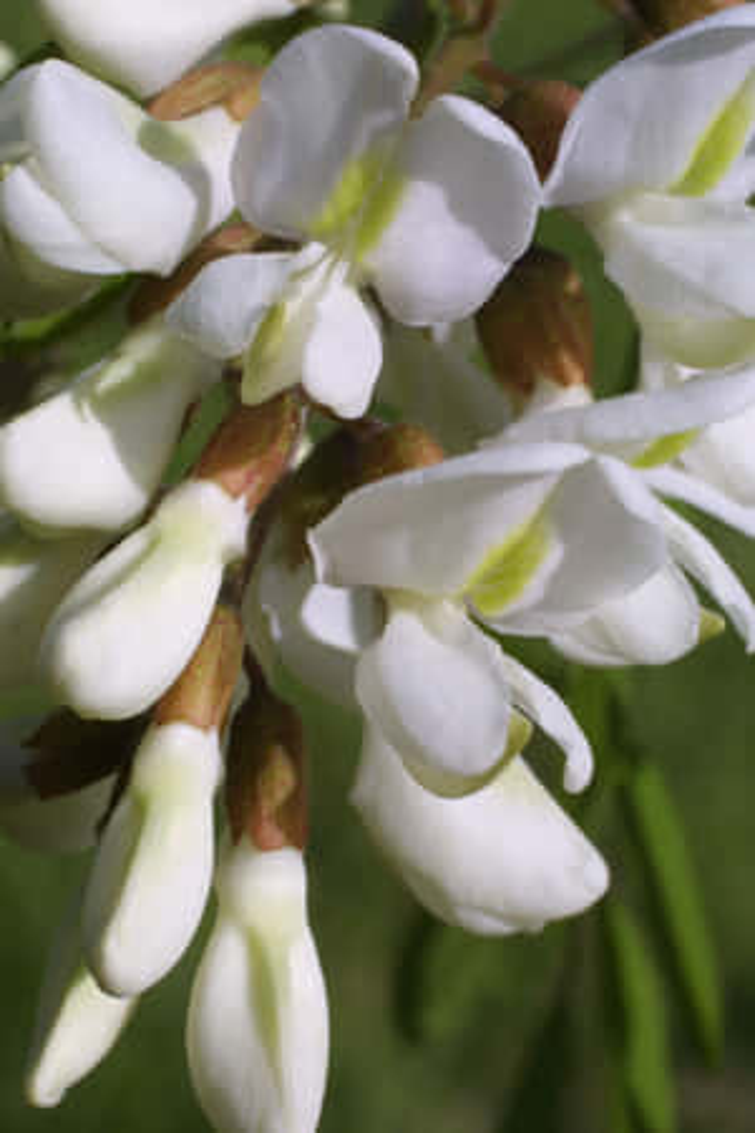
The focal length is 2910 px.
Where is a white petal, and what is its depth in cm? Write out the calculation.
Location: (436, 519)
Edges: (318, 570), (585, 456)
Size in the image = √((585 − 318)² + (570 − 456)²) = 290 px
True size ≈ 1.3 cm
Depth = focal length × true size / size in the image = 2910 × 1.3 / 290 = 13.0 cm
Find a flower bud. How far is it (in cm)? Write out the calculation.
Location: (154, 862)
Edges: (119, 993), (190, 726)
Size in the image = √((190 − 119)² + (993 − 726)²) = 276 px
True size ≈ 1.2 cm
Depth = focal length × true size / size in the image = 2910 × 1.2 / 276 = 12.7 cm
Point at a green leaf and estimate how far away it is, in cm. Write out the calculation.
Location: (675, 902)
Edges: (640, 761), (715, 1061)
Size in the image = √((715 − 640)² + (1061 − 761)²) = 309 px
True size ≈ 1.8 cm
Depth = focal length × true size / size in the image = 2910 × 1.8 / 309 = 17.0 cm
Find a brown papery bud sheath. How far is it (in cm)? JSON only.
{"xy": [268, 774], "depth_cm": 13.7}
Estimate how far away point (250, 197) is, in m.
0.126
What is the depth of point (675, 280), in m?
0.129
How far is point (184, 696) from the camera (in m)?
0.131
